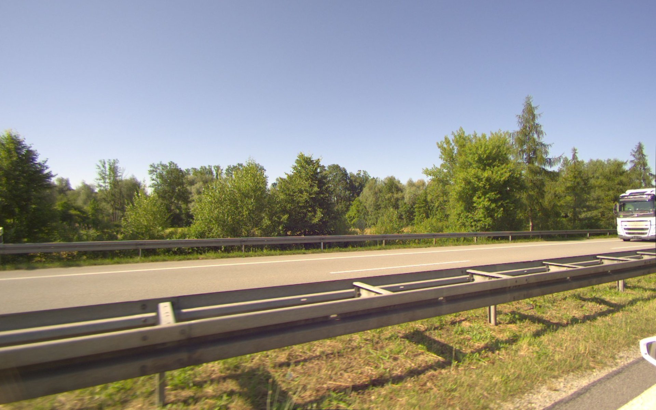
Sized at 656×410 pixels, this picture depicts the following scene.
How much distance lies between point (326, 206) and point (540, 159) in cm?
2503

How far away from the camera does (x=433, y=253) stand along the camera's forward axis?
14065 mm

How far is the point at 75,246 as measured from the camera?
1186 centimetres

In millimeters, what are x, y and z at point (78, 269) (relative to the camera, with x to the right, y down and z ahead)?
(-7370, 1755, 9851)

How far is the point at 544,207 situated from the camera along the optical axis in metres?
30.9

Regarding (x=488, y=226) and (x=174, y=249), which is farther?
(x=488, y=226)

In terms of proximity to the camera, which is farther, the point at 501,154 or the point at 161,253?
the point at 501,154

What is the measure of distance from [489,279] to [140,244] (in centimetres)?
1279

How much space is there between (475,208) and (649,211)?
40.0 ft

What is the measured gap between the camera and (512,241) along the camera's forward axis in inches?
849

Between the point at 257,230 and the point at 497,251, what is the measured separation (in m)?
11.6

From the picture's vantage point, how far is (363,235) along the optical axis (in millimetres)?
18292

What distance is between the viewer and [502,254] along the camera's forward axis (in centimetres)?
1358

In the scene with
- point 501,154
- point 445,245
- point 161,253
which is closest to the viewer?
point 161,253

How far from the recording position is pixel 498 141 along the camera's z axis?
26834mm

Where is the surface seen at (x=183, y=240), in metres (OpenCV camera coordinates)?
(-5.97, 1.27, 13.69)

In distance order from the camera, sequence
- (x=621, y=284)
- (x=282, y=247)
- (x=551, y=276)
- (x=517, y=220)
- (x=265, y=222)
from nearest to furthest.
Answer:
(x=551, y=276), (x=621, y=284), (x=282, y=247), (x=265, y=222), (x=517, y=220)

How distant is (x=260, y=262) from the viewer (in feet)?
36.8

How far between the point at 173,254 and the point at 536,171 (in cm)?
3350

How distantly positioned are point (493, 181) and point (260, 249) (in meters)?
19.0

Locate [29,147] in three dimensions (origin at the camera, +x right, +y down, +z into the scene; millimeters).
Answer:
(-12668, -2435, 14144)

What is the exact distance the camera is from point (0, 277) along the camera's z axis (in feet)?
27.5

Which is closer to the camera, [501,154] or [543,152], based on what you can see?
[501,154]
